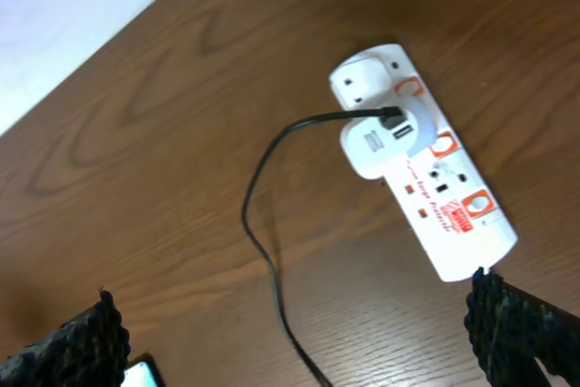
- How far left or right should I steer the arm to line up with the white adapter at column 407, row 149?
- 9.3 cm to the right.
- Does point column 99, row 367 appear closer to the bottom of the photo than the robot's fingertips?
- Yes.
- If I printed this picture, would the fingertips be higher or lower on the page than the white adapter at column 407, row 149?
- Lower.
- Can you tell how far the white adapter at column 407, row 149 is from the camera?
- 26.5 cm.
